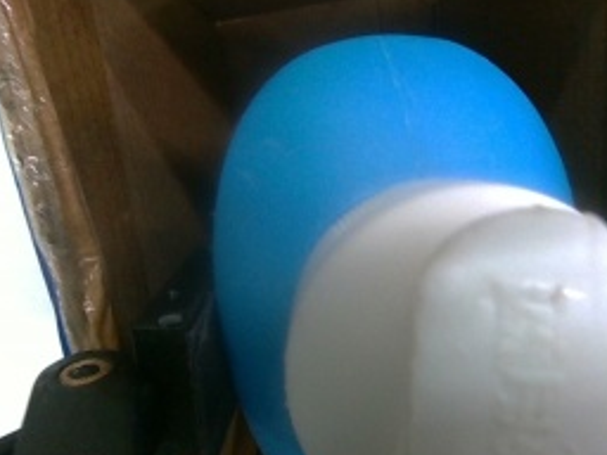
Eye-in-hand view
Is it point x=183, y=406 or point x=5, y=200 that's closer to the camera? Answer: point x=183, y=406
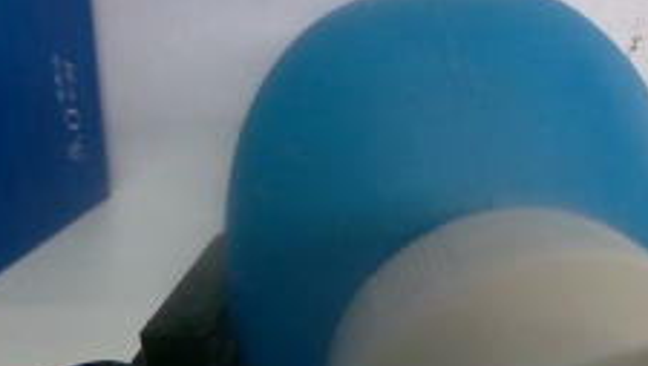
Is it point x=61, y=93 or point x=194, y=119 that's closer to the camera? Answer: point x=61, y=93
